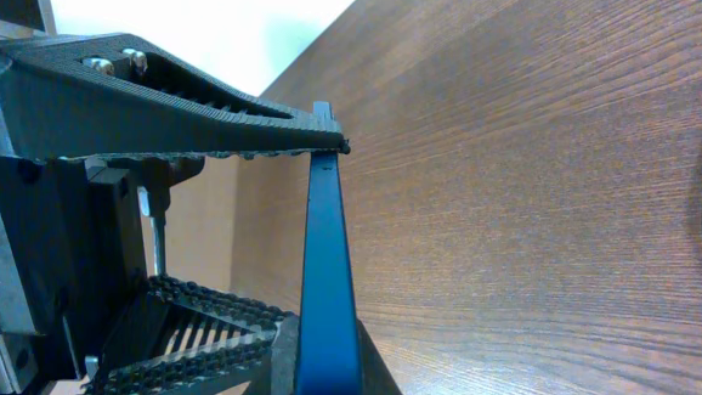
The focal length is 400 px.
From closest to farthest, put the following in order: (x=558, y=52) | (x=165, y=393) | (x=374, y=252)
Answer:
1. (x=165, y=393)
2. (x=558, y=52)
3. (x=374, y=252)

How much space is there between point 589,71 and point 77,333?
0.305 meters

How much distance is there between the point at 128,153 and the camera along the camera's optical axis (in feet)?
0.282

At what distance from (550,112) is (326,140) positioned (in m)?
0.225

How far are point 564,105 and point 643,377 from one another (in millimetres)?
167

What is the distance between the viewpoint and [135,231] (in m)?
0.154

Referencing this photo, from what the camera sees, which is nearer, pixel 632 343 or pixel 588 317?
pixel 632 343

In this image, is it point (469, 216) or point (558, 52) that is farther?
point (469, 216)

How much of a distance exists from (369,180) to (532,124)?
0.652ft

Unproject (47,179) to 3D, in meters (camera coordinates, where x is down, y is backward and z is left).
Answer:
(-0.005, -0.097, 0.078)

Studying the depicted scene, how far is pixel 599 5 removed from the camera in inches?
10.18

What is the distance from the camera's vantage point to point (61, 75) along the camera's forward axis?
0.242ft

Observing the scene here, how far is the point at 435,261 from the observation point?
35.2 centimetres

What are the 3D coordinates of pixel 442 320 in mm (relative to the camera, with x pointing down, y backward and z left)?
(104, -338, -77)

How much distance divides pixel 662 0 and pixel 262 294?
624mm

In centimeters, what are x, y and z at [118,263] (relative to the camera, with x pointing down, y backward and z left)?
(2.4, -14.1, 8.6)

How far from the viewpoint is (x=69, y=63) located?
79 mm

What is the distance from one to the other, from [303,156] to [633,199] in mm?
451

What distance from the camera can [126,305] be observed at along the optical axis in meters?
0.149

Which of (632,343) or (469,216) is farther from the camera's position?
(469,216)

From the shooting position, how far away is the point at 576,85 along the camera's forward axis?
10.44 inches

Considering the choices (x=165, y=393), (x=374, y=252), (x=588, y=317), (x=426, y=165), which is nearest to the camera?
(x=165, y=393)

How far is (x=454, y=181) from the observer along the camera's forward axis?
344 millimetres
